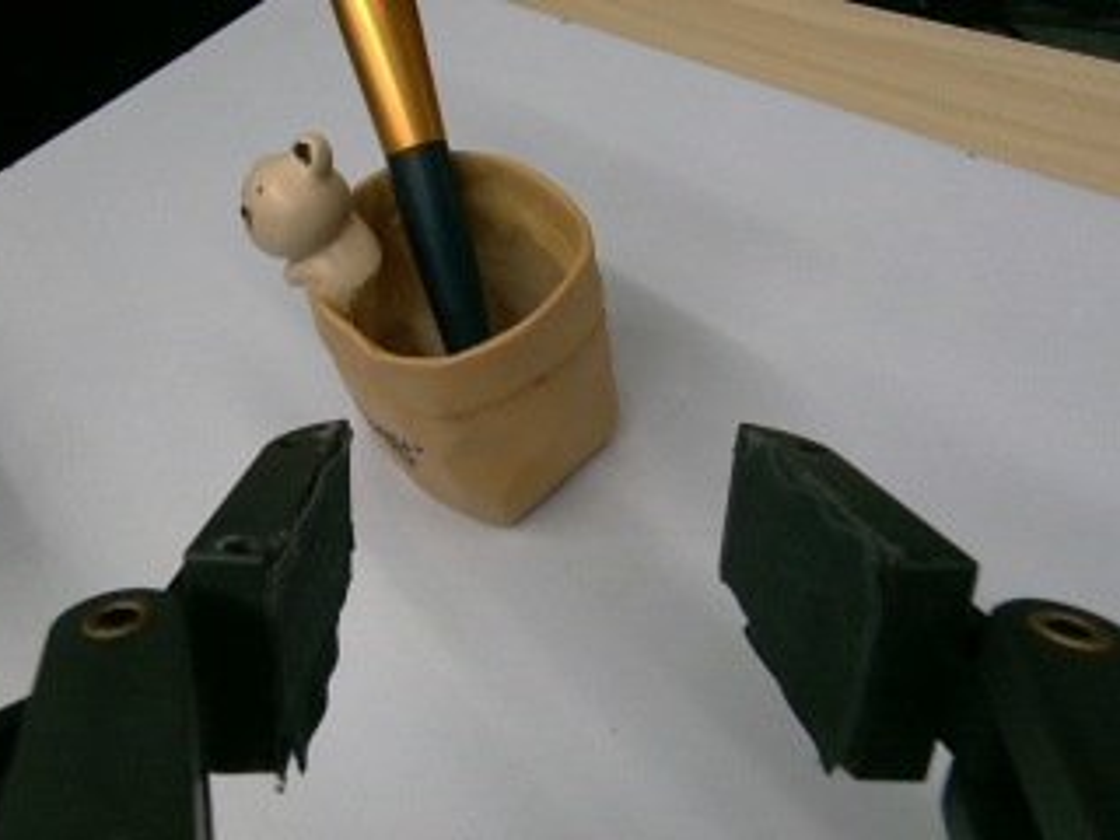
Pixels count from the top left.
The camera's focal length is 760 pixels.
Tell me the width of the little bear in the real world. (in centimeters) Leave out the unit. 2.2
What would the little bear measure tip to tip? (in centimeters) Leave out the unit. 4.0
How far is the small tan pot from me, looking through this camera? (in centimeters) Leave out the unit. 18.0
